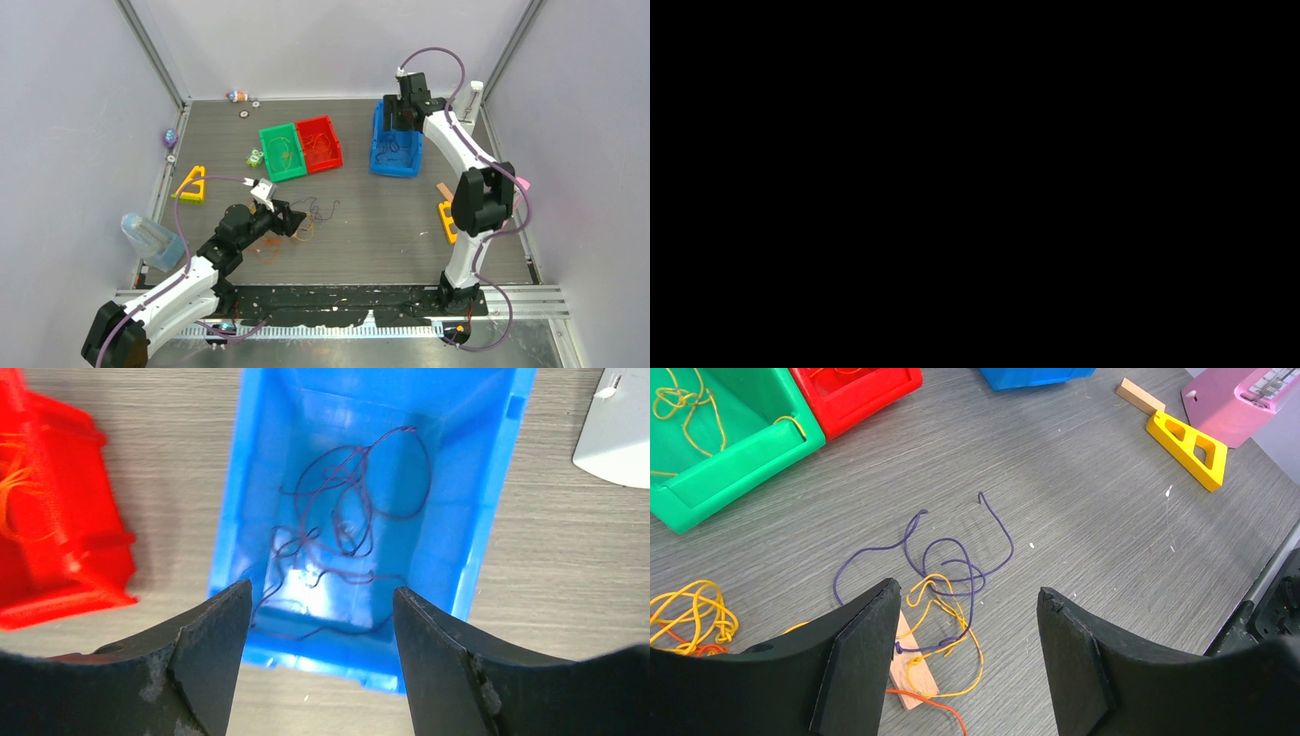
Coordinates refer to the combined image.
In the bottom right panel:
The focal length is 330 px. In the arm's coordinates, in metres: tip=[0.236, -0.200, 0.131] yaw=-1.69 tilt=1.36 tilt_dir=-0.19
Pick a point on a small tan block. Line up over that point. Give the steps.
Small tan block: at (922, 680)
Where the gripper would land: (923, 647)
Offset right in the image: about -0.002 m
Offset up in the image: about -0.025 m
Image right, in the arm's axes = (cos(yaw), sin(yaw)) = (cos(-1.69), sin(-1.69)) = (-0.119, -0.993)
Image up, in the arm's axes = (-sin(yaw), cos(yaw)) = (0.993, -0.119)
Move = offset right * image right + offset up * image up = -0.002 * (-0.119, -0.993) + (-0.025) * (0.993, -0.119) = (-0.025, 0.005) m
Target = tip + move = (0.236, -0.200) + (-0.025, 0.005) = (0.211, -0.195) m
Distance to move = sqrt((-0.025)^2 + 0.005^2) = 0.025 m
Lined up already (within 0.02 m)? 0.025 >= 0.02, so no
